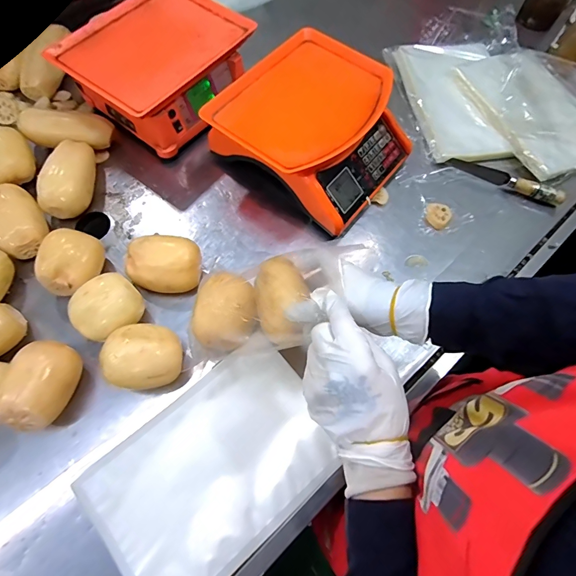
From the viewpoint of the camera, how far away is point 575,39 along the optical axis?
0.748m

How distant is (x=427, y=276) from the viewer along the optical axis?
2.001ft

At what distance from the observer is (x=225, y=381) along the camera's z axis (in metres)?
0.509

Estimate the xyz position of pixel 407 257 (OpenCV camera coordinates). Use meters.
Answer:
(0.200, -0.051, 0.620)

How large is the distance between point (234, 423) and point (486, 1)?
1155 mm

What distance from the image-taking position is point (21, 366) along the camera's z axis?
1.452 ft

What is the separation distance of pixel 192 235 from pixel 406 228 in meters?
0.370

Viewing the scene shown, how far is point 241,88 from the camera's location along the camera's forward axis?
0.588 m

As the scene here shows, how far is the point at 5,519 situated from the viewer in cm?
44.1

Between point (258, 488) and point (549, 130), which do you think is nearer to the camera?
point (258, 488)

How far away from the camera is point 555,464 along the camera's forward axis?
199 mm

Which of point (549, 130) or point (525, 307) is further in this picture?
point (549, 130)

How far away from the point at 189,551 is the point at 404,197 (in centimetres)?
61.5

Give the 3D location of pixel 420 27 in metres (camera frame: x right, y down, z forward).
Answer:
(0.293, -0.576, 0.808)

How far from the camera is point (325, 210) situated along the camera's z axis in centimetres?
57.7

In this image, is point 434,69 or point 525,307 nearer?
point 525,307

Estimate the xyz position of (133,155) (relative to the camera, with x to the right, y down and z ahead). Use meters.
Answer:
(-0.294, -0.252, 0.680)

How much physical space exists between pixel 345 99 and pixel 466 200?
0.280 meters

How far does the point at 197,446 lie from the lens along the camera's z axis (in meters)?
0.478

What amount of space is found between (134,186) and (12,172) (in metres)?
0.189

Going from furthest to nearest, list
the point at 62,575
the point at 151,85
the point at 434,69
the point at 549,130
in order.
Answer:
the point at 434,69
the point at 549,130
the point at 151,85
the point at 62,575

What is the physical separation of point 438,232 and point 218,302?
0.399 m

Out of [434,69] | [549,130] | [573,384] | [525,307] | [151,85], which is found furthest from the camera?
[434,69]
